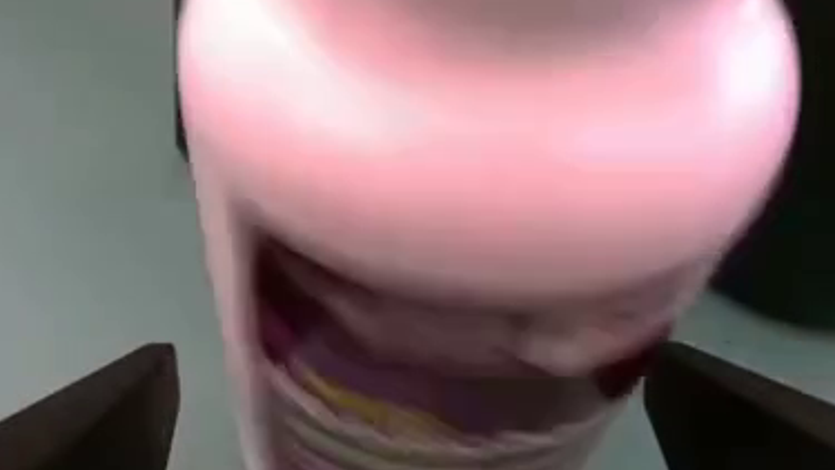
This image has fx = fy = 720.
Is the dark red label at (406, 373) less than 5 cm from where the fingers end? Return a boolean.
true
